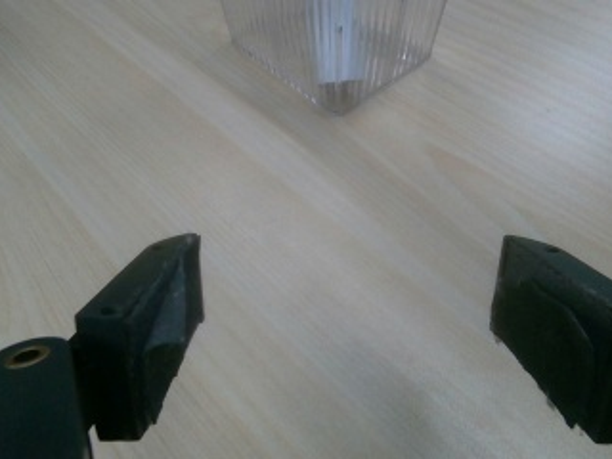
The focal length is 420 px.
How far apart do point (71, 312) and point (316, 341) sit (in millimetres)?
100

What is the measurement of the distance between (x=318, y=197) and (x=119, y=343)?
13.8cm

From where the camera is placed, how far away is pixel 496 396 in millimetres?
146

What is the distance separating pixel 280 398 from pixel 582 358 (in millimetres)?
103

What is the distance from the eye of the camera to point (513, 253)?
9.1 cm

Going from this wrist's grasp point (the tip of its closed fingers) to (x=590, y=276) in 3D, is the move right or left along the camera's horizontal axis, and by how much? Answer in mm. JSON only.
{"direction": "right", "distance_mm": 42}

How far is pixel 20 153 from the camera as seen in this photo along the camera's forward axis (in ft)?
0.709

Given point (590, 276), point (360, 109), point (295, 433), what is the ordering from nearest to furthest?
1. point (590, 276)
2. point (295, 433)
3. point (360, 109)

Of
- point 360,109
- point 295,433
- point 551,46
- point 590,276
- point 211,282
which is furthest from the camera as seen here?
point 551,46

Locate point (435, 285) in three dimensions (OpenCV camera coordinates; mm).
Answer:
(52, 23, 169)

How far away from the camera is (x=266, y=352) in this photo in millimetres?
157

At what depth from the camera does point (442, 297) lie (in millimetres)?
166

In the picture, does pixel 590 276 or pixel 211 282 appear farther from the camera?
pixel 211 282

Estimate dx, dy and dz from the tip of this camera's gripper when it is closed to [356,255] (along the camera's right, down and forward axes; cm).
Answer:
(1.2, 0.5, 6.5)

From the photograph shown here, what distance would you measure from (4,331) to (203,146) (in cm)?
11.8

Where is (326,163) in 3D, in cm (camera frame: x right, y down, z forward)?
(1.0, -3.2, 20.5)

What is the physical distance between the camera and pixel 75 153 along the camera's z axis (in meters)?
0.214

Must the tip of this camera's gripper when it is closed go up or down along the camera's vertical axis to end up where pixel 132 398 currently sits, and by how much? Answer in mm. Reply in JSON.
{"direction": "down", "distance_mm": 21}

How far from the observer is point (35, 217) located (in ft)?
0.637

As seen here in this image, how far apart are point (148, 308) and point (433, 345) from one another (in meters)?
0.117

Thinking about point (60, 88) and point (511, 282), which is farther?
point (60, 88)

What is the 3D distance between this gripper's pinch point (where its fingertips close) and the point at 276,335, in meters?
0.063

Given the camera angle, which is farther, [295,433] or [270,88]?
[270,88]

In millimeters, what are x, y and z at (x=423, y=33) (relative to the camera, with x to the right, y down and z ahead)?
(63, -105, 221)

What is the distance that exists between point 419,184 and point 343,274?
0.060 meters

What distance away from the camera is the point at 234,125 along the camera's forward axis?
8.69 inches

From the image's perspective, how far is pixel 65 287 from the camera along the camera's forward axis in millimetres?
174
